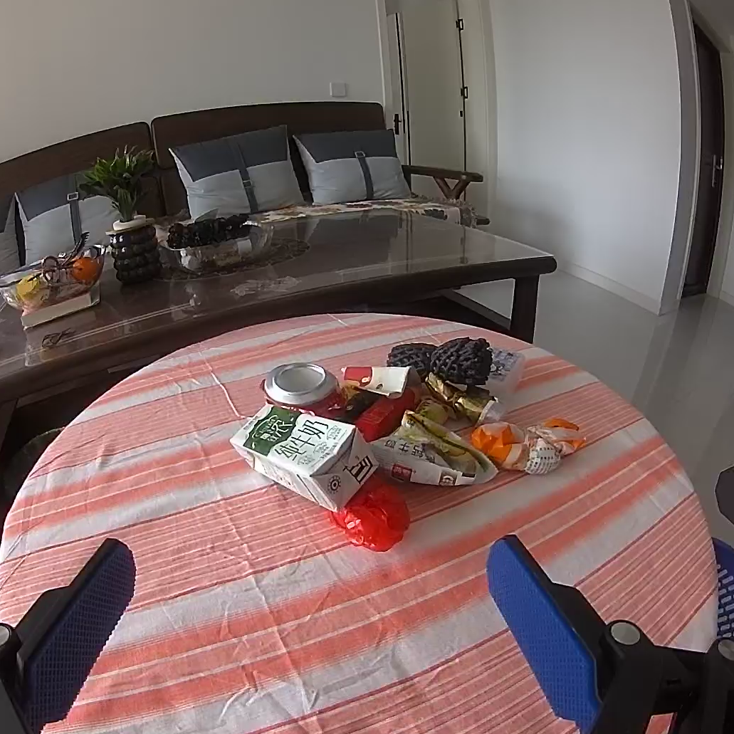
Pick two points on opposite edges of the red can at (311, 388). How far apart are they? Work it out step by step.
Real size ≈ 7.3 cm
Edge pixels: (265, 378), (344, 396)
Size in the image = √((344 - 265)² + (396 - 378)²) = 81 px
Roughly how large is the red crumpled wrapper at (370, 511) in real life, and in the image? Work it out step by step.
Real size ≈ 4.4 cm
Edge pixels: (355, 494), (397, 543)
Size in the image = √((397 - 355)² + (543 - 494)²) = 65 px
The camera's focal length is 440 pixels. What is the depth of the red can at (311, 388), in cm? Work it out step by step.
Depth = focal length × real size / size in the image = 440 × 7.3 / 81 = 39.7 cm
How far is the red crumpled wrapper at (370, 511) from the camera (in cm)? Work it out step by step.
Depth = focal length × real size / size in the image = 440 × 4.4 / 65 = 29.8 cm
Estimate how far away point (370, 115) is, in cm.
200.5
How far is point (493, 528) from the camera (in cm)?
30.1
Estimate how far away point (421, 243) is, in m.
0.901
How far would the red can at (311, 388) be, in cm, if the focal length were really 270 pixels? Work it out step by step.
Depth = focal length × real size / size in the image = 270 × 7.3 / 81 = 24.3 cm
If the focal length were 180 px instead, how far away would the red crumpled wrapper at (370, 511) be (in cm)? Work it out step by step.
Depth = focal length × real size / size in the image = 180 × 4.4 / 65 = 12.2 cm
